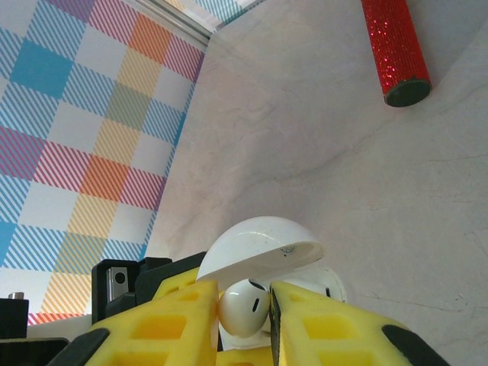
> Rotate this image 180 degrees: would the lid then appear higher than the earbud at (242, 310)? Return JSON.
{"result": "no"}
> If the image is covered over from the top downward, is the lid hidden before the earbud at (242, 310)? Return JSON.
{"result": "yes"}
